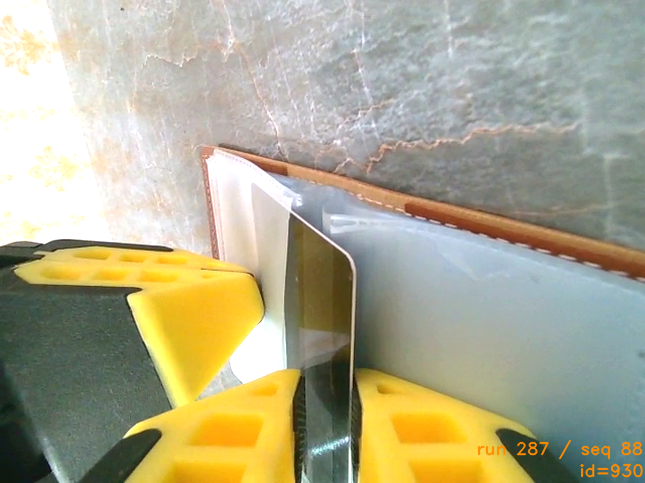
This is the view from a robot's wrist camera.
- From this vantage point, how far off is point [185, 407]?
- 7.1 cm
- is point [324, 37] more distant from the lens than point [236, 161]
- No
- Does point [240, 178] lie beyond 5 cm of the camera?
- Yes
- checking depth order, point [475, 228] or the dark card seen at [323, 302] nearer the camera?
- Point [475, 228]
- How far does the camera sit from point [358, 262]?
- 8.4 cm
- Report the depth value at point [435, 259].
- 7.0 cm
